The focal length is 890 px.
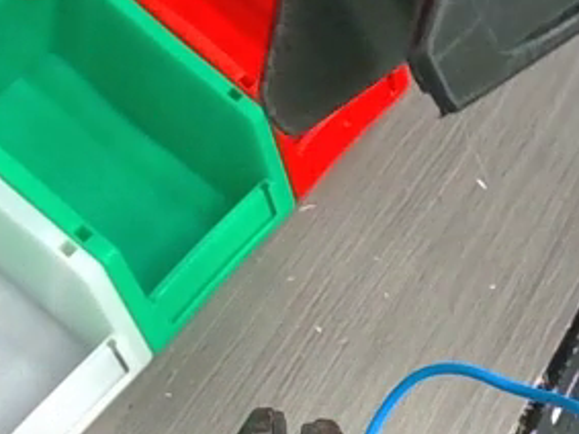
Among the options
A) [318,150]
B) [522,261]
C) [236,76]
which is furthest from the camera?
[522,261]

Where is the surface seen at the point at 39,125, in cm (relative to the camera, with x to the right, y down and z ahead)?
(-14.0, -5.0, 50.9)

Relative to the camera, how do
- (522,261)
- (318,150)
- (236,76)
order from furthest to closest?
(522,261)
(318,150)
(236,76)

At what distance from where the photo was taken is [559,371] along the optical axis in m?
0.535

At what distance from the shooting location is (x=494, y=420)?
1.664ft

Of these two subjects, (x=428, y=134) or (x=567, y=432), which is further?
(x=428, y=134)

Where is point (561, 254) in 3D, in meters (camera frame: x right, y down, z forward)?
(0.178, 0.025, 0.575)

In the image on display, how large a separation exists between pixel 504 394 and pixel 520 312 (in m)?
0.058

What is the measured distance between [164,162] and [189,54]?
7.9cm

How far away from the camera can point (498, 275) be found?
55.4 cm

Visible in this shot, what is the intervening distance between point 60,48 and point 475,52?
42.0 centimetres

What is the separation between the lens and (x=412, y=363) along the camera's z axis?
509 mm

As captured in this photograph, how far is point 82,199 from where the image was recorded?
1.626ft

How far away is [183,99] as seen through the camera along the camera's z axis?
1.581 ft

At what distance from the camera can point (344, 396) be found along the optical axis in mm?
489

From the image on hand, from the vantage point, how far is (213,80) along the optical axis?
1.513 ft

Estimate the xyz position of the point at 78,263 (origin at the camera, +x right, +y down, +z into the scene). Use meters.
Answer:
(-0.094, 0.021, 0.398)

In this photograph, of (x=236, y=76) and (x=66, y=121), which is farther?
(x=66, y=121)

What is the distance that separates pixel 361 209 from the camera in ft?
1.794

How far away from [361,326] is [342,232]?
2.37 inches

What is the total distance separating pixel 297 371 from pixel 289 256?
0.229ft

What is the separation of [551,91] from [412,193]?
0.491 feet
